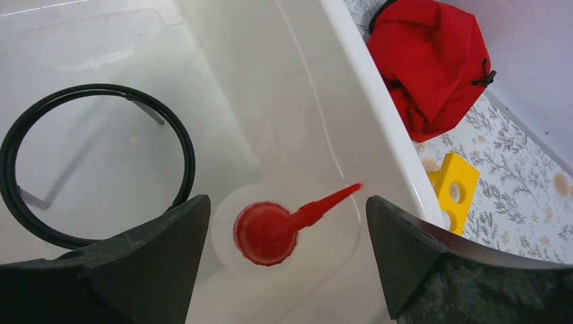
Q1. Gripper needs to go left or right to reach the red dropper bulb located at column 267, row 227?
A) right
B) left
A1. B) left

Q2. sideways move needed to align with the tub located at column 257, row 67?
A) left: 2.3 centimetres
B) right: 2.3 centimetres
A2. A) left: 2.3 centimetres

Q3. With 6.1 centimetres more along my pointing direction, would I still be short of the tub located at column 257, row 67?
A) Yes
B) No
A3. A) Yes

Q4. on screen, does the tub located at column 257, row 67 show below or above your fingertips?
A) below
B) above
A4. B) above

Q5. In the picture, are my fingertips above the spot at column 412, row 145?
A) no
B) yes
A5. A) no

